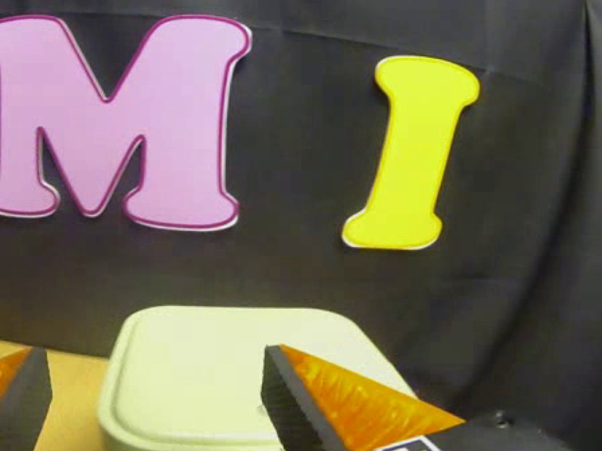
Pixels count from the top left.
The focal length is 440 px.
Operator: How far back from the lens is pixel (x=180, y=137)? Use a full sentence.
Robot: The distance between the camera and pixel (x=180, y=137) comes out to 49.9 centimeters.
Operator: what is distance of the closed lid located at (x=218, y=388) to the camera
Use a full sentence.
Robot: The closed lid located at (x=218, y=388) is at a depth of 26.7 centimeters.
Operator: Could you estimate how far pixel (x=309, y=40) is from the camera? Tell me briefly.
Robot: The depth of pixel (x=309, y=40) is 48.8 centimeters.
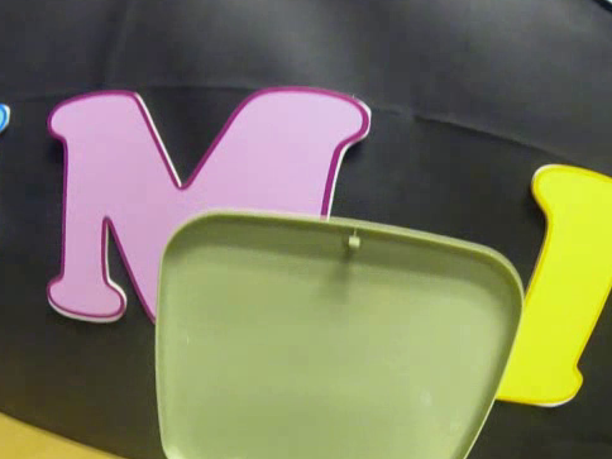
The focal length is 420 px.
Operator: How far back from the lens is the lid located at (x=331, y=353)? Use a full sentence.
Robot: The distance between the camera and the lid located at (x=331, y=353) comes out to 19.7 centimeters.
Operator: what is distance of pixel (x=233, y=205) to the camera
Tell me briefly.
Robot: Pixel (x=233, y=205) is at a depth of 39.1 centimeters.
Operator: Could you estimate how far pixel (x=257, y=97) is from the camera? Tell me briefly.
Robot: The depth of pixel (x=257, y=97) is 37.8 centimeters.
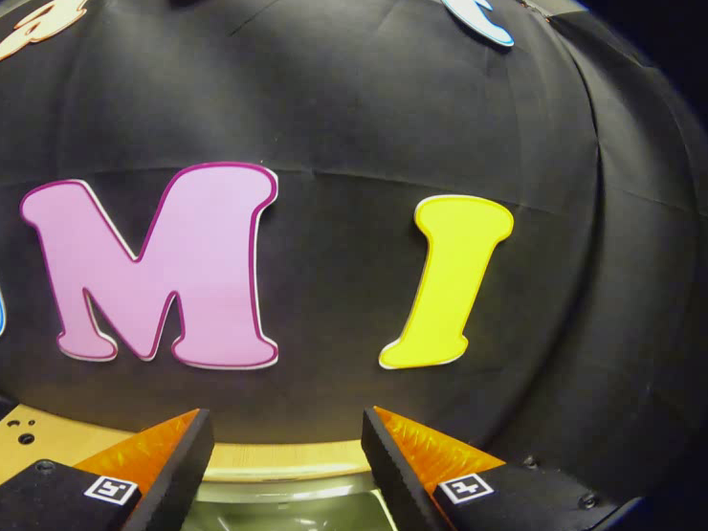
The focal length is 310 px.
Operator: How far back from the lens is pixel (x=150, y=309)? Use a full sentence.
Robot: The distance between the camera and pixel (x=150, y=309) comes out to 32.2 centimeters.
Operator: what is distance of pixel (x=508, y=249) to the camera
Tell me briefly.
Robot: Pixel (x=508, y=249) is at a depth of 42.5 centimeters.
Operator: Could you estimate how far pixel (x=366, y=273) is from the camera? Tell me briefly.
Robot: The depth of pixel (x=366, y=273) is 38.2 centimeters.
